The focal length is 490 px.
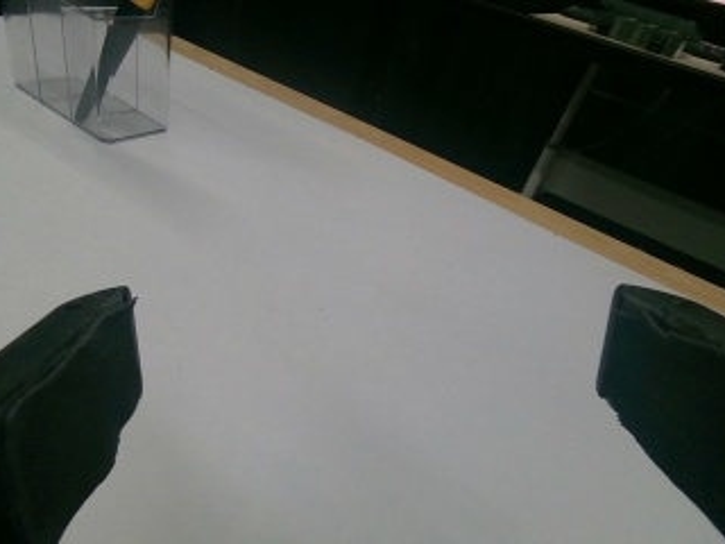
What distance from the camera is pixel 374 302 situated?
0.928ft

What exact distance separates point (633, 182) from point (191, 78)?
1.55 m

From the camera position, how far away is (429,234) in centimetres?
36.3

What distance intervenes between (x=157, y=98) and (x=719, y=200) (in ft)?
5.80

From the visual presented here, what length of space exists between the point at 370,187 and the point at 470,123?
5.070ft

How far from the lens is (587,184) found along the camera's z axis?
5.574 ft

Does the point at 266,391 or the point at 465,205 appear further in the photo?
the point at 465,205

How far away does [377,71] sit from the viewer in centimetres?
157.5

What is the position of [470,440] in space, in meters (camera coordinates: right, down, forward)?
(0.047, 0.075, 0.222)

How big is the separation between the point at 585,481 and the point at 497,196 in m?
0.32

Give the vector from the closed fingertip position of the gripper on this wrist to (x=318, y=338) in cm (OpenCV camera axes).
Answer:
(-2.2, 2.7, 13.4)

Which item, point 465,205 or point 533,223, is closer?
point 465,205

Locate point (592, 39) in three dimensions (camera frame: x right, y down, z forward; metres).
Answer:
(0.462, -0.469, 1.027)

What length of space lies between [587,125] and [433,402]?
165.1cm

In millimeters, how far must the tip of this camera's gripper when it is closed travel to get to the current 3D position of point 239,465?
106

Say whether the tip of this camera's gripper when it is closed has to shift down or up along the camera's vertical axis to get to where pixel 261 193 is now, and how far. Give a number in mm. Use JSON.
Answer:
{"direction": "up", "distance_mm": 62}

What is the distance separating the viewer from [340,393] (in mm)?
223

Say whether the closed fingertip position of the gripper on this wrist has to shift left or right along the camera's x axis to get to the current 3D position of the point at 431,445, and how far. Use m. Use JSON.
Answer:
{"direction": "right", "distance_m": 0.030}

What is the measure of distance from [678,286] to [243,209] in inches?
14.61

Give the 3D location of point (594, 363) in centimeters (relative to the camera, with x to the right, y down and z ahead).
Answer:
(13.2, 5.2, 29.2)

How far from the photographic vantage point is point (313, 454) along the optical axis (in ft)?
0.64

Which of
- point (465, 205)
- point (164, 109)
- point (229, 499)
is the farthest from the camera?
point (465, 205)

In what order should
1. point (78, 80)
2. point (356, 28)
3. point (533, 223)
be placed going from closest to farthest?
1. point (78, 80)
2. point (533, 223)
3. point (356, 28)

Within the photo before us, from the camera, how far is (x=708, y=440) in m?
0.07

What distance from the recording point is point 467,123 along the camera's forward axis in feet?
5.99

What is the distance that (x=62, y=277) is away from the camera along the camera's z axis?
231 millimetres

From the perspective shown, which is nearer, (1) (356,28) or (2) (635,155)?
(1) (356,28)
